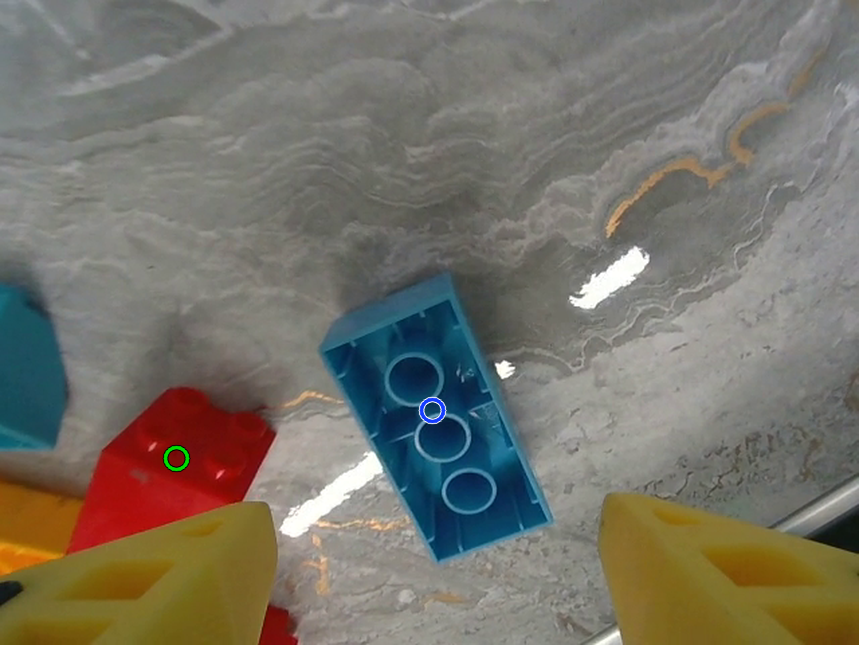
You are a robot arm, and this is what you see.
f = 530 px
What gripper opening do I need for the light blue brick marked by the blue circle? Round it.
~3 centimetres
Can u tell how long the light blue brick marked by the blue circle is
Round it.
~7 centimetres
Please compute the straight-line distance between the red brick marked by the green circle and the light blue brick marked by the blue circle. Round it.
~6 centimetres
